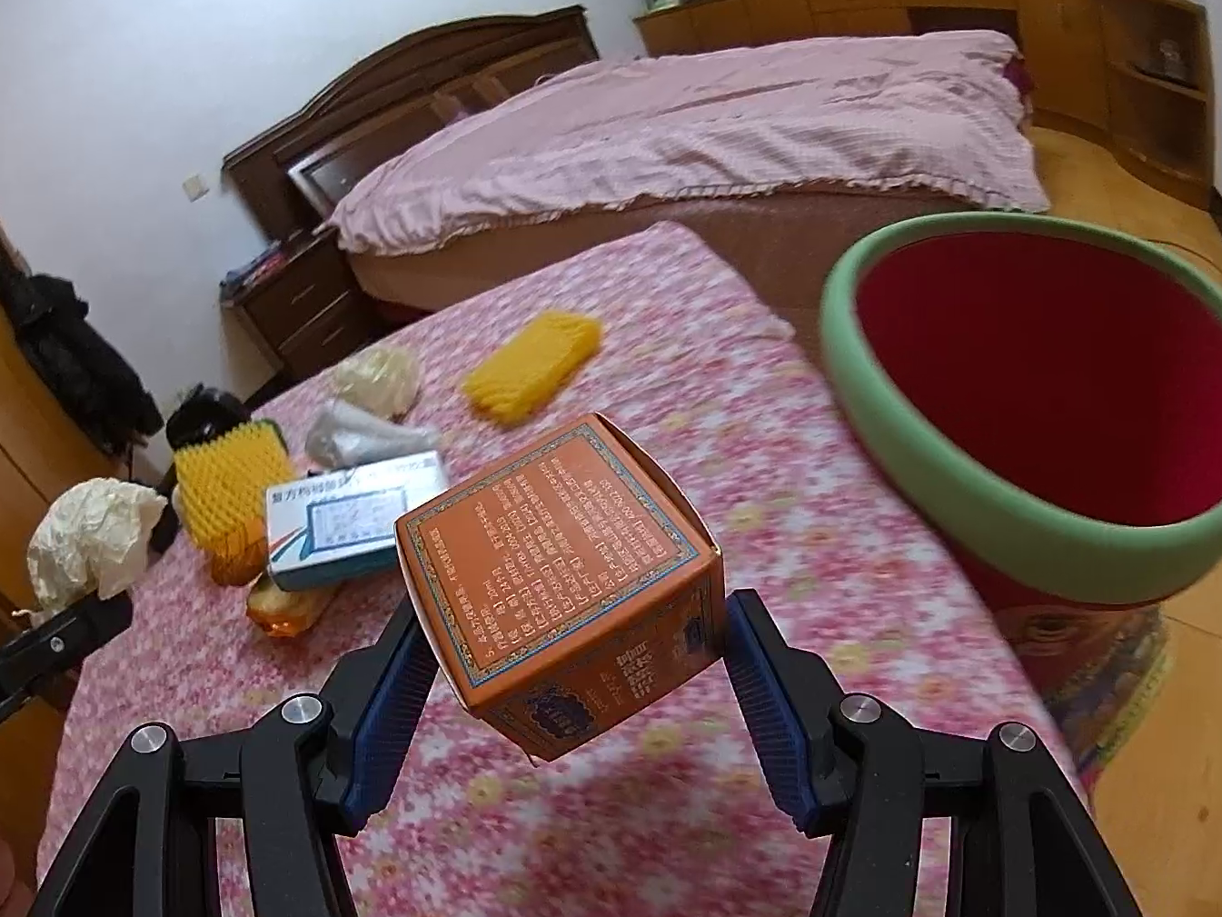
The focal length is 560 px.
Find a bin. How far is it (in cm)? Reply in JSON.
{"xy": [1054, 548], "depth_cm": 13.1}
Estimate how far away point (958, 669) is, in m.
0.13
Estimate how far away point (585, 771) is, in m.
0.15
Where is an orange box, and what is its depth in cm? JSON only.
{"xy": [562, 575], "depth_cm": 8.9}
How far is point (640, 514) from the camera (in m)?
0.09
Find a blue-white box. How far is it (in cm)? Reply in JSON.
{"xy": [353, 513], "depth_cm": 23.4}
